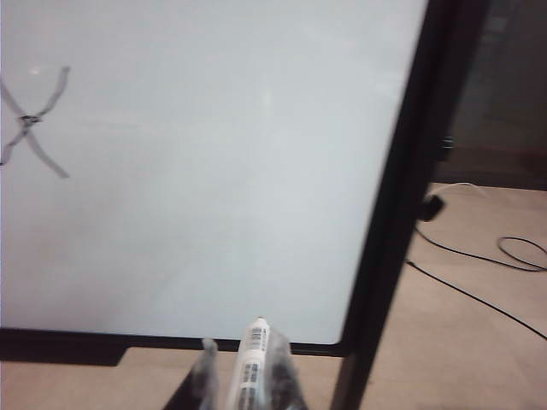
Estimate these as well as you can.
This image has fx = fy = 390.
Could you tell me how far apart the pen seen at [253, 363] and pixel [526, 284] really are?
6.1 feet
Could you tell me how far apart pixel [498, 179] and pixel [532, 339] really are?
4.6 feet
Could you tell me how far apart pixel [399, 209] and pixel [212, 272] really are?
0.6 feet
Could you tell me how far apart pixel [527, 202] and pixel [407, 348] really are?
5.3 feet
